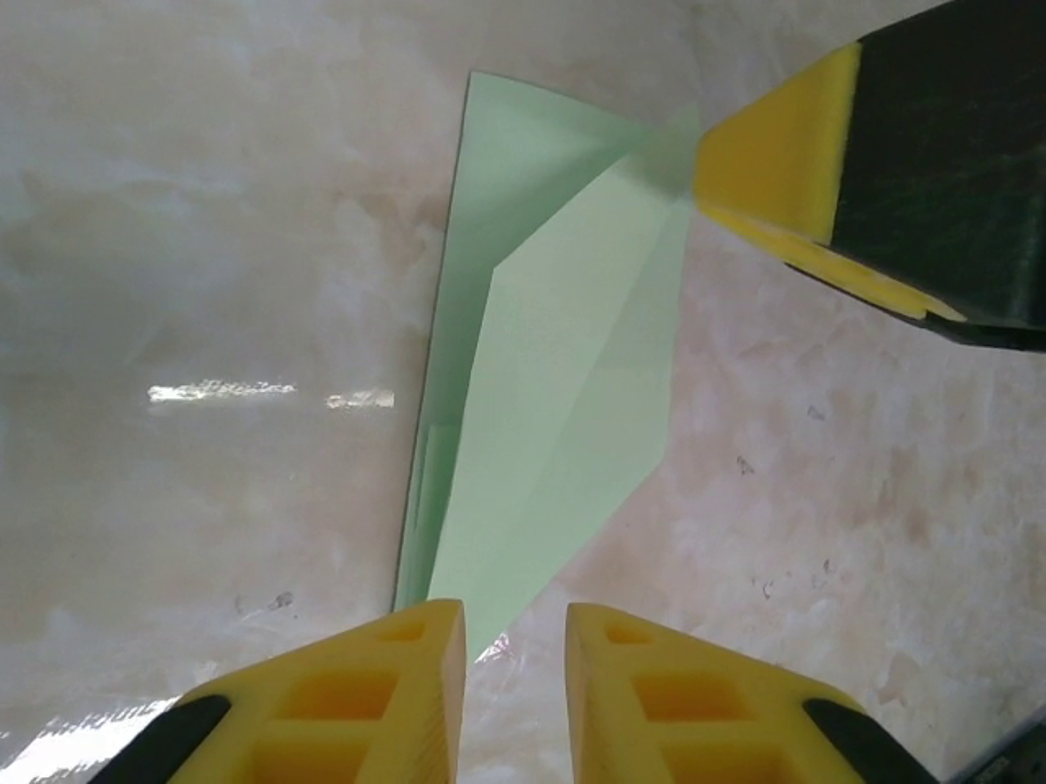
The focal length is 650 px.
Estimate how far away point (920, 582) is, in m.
0.343
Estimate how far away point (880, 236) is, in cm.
10.5
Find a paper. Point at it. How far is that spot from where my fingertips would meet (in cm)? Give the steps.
Where the fingertips would meet: pixel (517, 632), depth ≈ 9.4 cm
Paper: pixel (543, 425), depth ≈ 19.8 cm
Ahead = object depth − fingertip depth = 19.8 − 9.4 = 10.4 cm
Right of the fingertips ≈ 0.9 cm
Down from the fingertips ≈ -2.6 cm
Total distance = √(ahead² + right² + down²) = √(10.4² + 0.9² + (-2.6)²) = 10.8 cm
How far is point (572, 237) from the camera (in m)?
0.202
